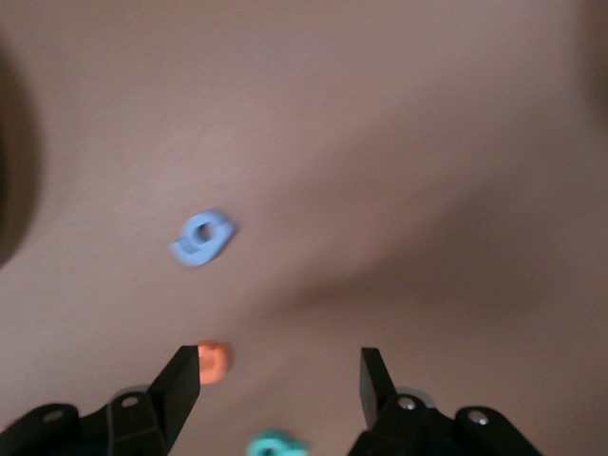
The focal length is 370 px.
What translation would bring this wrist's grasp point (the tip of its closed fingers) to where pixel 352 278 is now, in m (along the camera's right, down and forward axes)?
(0.039, -0.030, 0.059)

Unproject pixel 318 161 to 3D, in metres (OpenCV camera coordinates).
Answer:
(0.007, -0.039, 0.213)

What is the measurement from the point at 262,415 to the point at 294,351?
0.049 metres

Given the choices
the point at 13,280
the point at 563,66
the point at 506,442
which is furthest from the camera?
the point at 13,280

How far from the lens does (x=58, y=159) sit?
0.216 m

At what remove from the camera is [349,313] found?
22.6 centimetres

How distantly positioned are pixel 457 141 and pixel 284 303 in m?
0.140

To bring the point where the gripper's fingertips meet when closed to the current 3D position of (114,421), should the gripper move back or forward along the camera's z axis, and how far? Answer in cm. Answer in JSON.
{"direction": "back", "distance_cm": 6.1}

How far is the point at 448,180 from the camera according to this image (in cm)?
21.4

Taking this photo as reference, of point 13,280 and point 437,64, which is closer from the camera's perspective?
point 437,64

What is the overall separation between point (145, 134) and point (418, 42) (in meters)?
0.164

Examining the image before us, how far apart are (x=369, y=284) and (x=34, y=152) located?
8.43 inches

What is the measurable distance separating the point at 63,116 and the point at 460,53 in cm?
23.0

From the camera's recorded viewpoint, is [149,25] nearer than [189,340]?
Yes

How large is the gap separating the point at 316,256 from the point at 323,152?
0.203 feet

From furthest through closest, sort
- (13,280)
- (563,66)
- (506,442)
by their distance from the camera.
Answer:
(13,280) > (563,66) > (506,442)

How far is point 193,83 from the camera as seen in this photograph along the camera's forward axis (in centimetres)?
20.9

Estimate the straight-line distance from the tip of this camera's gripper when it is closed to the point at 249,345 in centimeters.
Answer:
7.3

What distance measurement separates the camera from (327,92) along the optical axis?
0.208 metres

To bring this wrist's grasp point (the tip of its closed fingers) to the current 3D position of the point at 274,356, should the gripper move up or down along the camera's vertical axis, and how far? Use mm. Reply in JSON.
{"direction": "down", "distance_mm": 21}

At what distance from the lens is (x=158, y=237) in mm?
221

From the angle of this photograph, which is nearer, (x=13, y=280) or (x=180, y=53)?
(x=180, y=53)

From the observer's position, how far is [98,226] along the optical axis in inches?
8.70

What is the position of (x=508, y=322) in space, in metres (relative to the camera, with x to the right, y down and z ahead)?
(0.125, 0.058, 0.225)

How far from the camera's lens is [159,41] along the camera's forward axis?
0.675 feet

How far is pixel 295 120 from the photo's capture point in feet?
0.690

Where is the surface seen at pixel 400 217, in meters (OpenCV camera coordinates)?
(0.055, -0.007, 0.217)
